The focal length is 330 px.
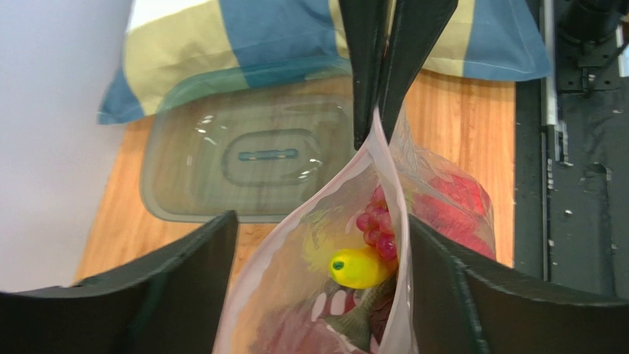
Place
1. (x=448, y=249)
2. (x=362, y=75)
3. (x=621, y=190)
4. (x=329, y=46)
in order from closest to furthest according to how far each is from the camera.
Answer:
1. (x=448, y=249)
2. (x=362, y=75)
3. (x=621, y=190)
4. (x=329, y=46)

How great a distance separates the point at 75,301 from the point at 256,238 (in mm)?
478

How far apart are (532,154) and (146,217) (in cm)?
62.3

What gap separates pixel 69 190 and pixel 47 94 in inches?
6.43

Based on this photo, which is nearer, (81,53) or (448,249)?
(448,249)

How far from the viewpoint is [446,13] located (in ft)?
0.35

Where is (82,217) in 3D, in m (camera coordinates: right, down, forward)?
(-0.427, 0.074, 0.614)

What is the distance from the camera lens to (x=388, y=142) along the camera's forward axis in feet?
0.46

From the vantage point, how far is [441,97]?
503mm

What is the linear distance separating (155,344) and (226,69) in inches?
20.72

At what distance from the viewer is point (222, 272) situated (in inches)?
5.31

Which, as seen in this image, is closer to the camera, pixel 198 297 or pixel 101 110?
pixel 198 297

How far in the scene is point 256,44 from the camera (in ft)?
1.66

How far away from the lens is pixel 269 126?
57.9cm

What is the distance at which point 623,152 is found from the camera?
40.5cm

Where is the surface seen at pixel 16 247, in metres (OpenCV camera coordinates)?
(-0.463, 0.109, 0.519)

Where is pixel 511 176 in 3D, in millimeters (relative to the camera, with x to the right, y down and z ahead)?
(263, -1, 439)

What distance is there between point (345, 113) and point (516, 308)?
496 millimetres

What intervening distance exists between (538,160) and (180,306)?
48.2 cm

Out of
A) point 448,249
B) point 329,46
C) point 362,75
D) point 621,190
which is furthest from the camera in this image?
point 329,46

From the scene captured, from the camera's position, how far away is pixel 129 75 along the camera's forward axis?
1.824 ft

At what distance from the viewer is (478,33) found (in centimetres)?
43.3

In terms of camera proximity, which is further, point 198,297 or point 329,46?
point 329,46
